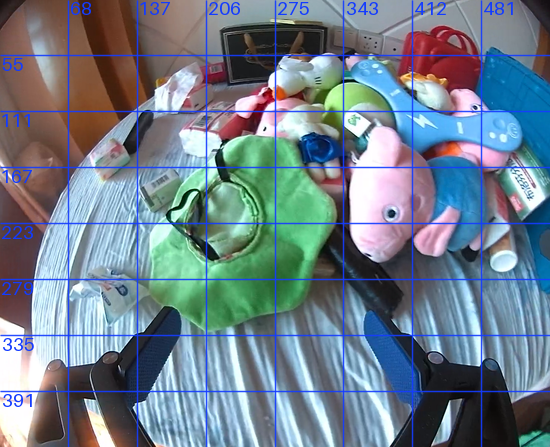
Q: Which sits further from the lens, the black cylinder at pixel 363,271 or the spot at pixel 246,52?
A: the spot at pixel 246,52
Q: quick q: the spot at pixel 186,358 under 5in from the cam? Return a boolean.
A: false
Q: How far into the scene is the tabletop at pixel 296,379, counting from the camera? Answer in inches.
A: 6.9in
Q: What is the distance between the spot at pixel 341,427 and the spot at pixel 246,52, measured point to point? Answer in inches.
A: 28.7in
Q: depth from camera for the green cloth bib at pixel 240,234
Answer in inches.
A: 8.8in
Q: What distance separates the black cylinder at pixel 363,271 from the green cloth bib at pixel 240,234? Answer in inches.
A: 4.9in
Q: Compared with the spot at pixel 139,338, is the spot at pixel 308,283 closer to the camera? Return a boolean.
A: false
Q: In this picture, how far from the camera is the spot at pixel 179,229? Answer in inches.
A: 9.1in
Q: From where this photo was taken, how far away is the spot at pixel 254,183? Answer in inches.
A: 9.2in
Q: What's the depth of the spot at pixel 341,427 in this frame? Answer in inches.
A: 5.6in
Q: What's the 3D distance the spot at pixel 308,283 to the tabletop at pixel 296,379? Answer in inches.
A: 3.7in
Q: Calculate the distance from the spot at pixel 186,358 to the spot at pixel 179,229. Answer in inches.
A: 5.4in
